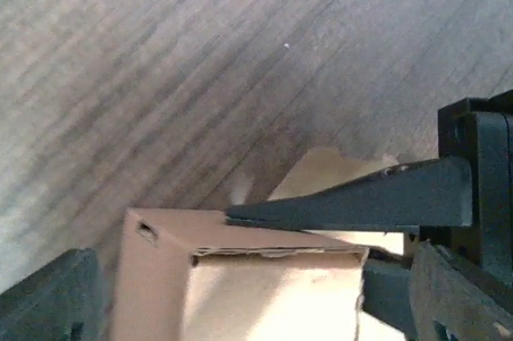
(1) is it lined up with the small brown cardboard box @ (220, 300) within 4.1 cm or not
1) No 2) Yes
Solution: 2
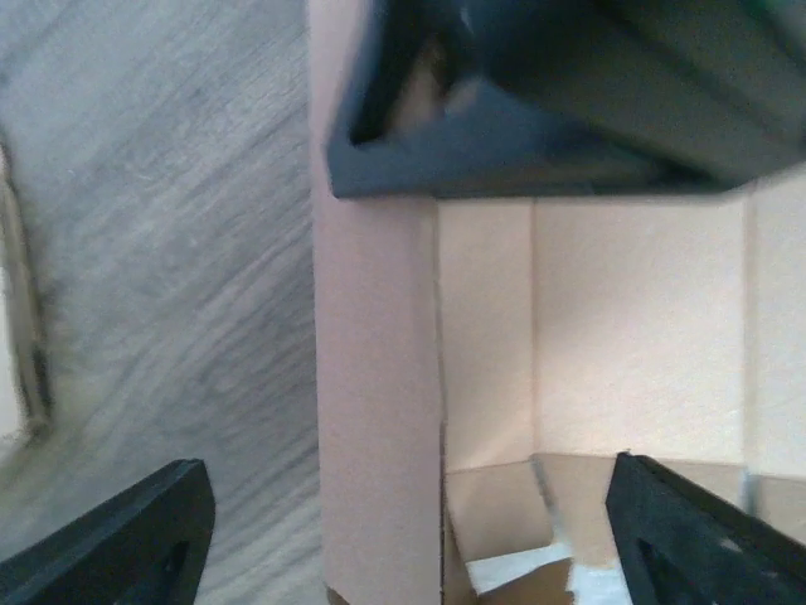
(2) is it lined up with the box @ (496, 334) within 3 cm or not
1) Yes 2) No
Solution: 2
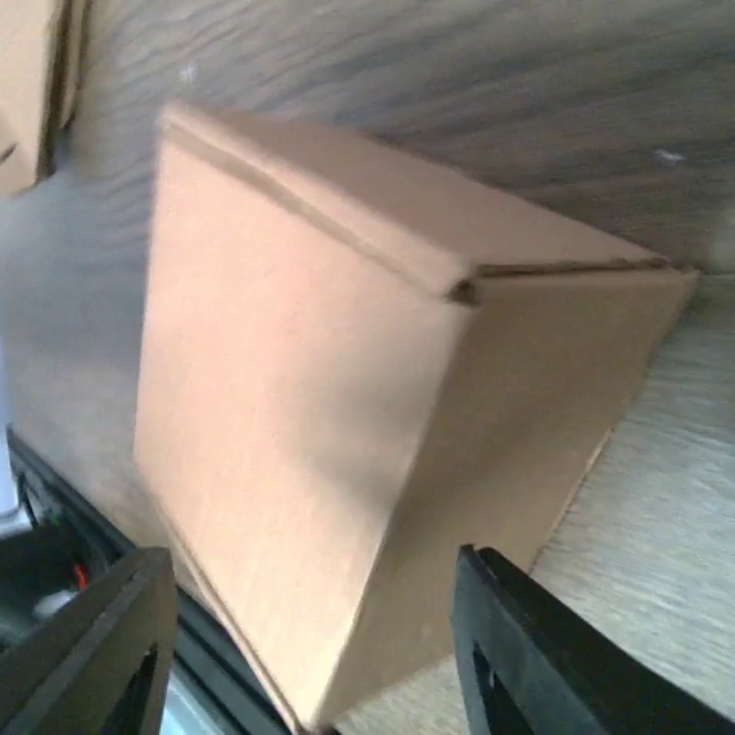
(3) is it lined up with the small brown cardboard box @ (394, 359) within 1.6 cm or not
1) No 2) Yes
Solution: 1
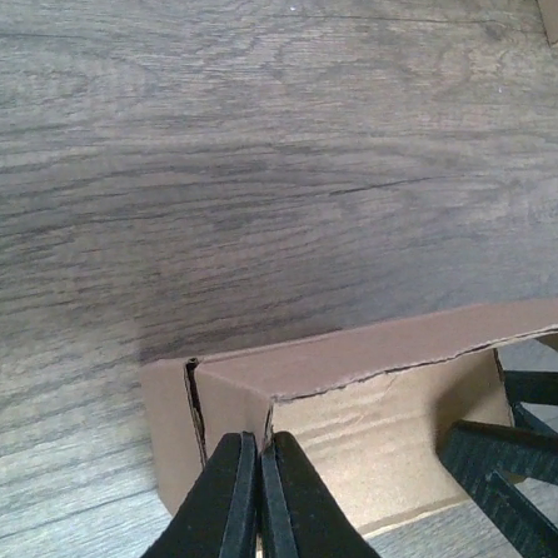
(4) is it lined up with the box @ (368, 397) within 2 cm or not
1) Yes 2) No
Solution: 2
